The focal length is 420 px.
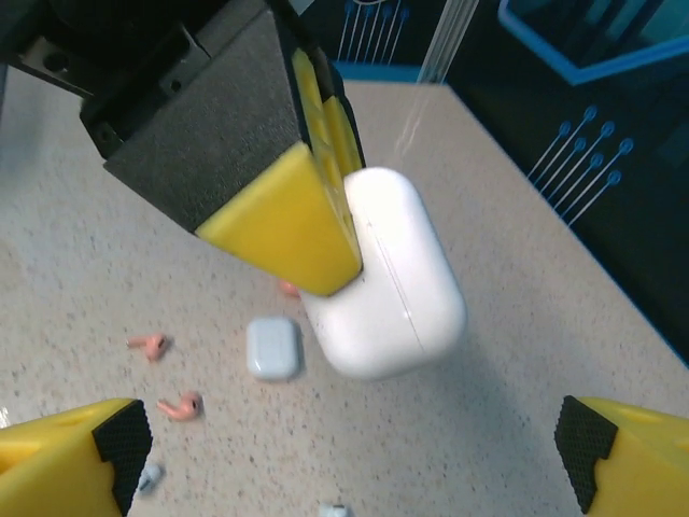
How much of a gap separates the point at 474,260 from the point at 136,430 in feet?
1.594

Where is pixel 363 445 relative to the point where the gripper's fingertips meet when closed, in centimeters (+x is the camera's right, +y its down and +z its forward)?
(1.3, 11.8, 25.7)

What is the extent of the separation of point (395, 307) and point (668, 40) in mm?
607

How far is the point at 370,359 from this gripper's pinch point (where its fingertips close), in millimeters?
26

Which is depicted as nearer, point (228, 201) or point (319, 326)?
point (228, 201)

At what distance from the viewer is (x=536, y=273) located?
541 millimetres

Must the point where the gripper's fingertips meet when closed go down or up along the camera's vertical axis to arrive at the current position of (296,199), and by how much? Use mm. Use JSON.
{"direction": "up", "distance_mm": 49}

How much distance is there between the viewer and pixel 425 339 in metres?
0.114

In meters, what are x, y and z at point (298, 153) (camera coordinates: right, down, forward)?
(-0.011, -0.025, 0.095)

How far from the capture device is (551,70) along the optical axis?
64.5 cm

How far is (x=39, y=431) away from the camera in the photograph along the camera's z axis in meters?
0.074

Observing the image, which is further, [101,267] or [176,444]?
[101,267]

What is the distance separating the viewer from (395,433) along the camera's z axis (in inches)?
14.30

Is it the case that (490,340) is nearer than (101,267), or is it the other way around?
(101,267)

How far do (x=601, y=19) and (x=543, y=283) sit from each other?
37.3 cm

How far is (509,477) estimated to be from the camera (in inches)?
14.32

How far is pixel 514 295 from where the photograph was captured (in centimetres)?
50.5

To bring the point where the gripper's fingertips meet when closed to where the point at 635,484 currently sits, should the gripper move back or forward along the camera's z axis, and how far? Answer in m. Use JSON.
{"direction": "back", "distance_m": 0.024}

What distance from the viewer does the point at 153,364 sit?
349mm

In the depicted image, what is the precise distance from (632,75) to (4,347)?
74.4 centimetres

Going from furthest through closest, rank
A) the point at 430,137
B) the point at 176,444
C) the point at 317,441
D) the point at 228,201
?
the point at 430,137 > the point at 317,441 > the point at 176,444 > the point at 228,201

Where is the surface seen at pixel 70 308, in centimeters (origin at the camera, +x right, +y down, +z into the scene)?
(-23.8, 4.0, 36.1)

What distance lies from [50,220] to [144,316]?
0.148m

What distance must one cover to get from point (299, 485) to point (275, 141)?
0.298 meters

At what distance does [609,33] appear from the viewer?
0.561m

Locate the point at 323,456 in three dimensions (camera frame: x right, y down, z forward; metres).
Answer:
(-0.018, 0.155, 0.337)

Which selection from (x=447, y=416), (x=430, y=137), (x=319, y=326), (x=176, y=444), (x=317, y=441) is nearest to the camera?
(x=319, y=326)
